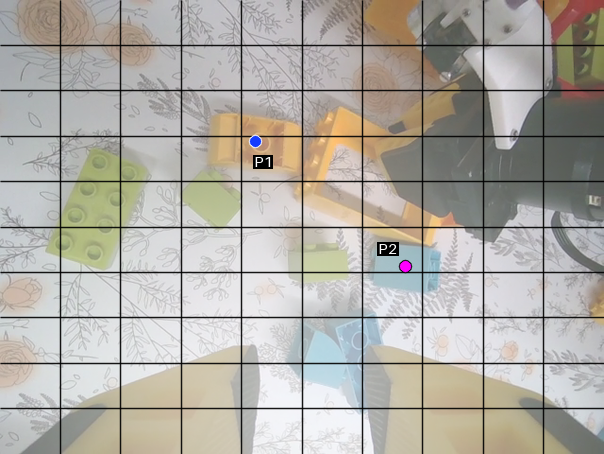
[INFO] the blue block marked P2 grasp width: 0.032 metres.
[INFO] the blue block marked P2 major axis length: 0.048 metres.
